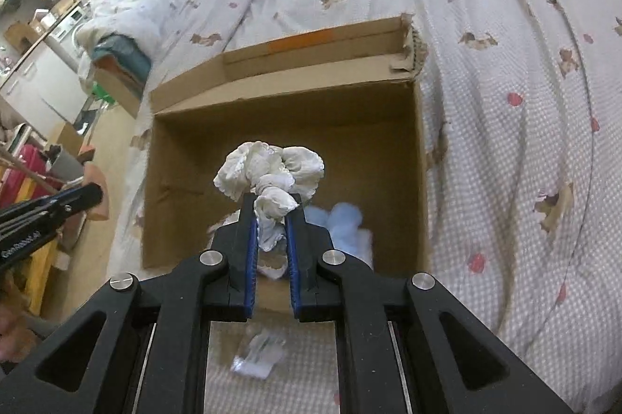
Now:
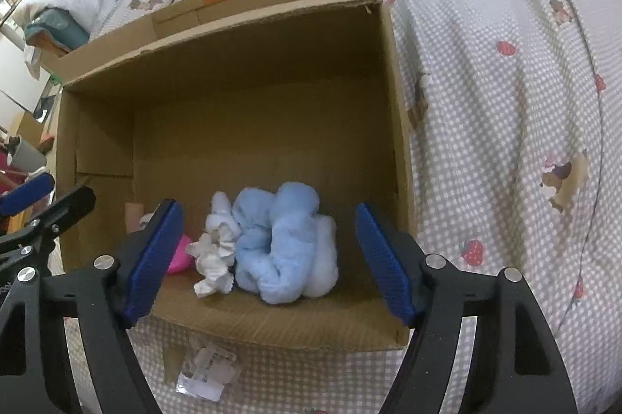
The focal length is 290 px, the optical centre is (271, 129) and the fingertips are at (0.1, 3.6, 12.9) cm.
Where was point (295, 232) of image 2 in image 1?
[343, 238]
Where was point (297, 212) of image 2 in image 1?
[346, 225]
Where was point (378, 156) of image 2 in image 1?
[407, 185]
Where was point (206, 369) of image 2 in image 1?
[259, 351]
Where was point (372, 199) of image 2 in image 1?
[401, 216]
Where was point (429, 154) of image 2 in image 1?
[445, 185]
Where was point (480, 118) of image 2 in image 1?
[488, 158]
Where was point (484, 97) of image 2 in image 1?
[493, 141]
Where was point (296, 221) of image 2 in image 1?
[344, 231]
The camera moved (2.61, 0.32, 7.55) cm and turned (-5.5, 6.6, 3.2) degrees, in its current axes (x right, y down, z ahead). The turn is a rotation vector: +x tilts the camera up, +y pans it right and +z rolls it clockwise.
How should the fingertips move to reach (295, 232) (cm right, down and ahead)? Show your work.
Match in image 1: (343, 238)
Lens distortion: too large to triangulate
Depth by eye ≈ 17.9 cm
Right of the camera ≈ 1.5 cm
Down from the camera ≈ 6.6 cm
From the fingertips = (right, down, depth) − fingertips = (1.5, 6.6, 17.9) − (0.1, 3.6, 12.9) = (1.4, 3.0, 5.0) cm
Between the fingers? no
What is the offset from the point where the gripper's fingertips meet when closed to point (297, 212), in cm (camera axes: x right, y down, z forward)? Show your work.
Match in image 1: (346, 225)
Lens distortion: too large to triangulate
Depth by eye ≈ 18.2 cm
Right of the camera ≈ 1.7 cm
Down from the camera ≈ 5.4 cm
From the fingertips = (right, down, depth) − fingertips = (1.7, 5.4, 18.2) − (0.1, 3.6, 12.9) = (1.6, 1.8, 5.3) cm
Between the fingers? no
